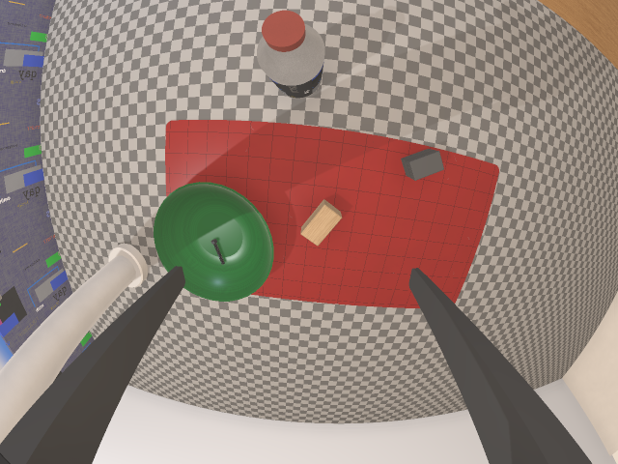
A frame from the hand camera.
Can you measure the surface at x=151, y=150 to the bolt @ x=217, y=250, in millimeters? Roughly is fine.
Answer:
200
depth from camera for the block @ x=321, y=222
[millimeters] Roughly is fine.
Answer:
362
Need depth of the bowl @ x=206, y=223 from the camera. [millimeters] Roughly is fine.
Answer:
395
Seen from the camera, which is farther off, the bolt @ x=217, y=250 or the bottle @ x=294, y=62?
Answer:
bolt
Estimate depth: the surface at x=357, y=173. [millimeters] Roughly is fine.
Answer:
365
